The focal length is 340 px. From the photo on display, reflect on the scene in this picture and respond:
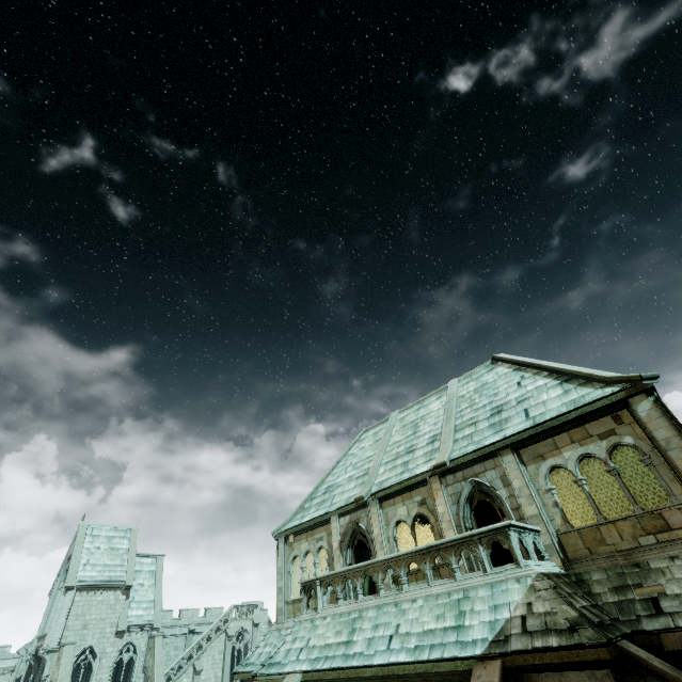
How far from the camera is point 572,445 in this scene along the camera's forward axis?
443 inches

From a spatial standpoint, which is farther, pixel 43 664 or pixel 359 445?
pixel 43 664

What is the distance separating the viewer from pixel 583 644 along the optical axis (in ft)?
22.0

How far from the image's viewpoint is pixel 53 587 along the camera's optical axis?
3163 cm

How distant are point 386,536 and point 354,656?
500 centimetres

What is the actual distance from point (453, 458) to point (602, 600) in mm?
5740

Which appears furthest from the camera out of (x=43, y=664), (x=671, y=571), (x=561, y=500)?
(x=43, y=664)

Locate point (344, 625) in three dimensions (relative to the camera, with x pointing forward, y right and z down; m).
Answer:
(11.37, 0.11, 9.58)

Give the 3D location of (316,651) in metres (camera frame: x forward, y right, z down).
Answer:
(11.20, -0.81, 10.28)

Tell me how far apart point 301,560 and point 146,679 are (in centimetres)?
2667

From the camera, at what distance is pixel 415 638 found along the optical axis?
9.25m

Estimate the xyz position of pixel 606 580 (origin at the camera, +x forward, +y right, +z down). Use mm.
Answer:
(9082, 7076, 6412)

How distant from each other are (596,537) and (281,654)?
1129cm

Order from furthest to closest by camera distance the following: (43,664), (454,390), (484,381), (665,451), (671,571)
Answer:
(43,664), (454,390), (484,381), (665,451), (671,571)

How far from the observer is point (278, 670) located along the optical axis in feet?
37.9

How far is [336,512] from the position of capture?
55.6 ft

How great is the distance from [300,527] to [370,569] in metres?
7.33

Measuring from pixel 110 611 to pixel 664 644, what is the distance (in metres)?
40.5

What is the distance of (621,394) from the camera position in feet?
34.9

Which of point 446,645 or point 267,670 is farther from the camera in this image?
point 267,670

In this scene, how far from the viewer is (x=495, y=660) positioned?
7601 mm

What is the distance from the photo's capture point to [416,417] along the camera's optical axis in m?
19.6

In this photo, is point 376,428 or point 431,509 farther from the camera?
point 376,428
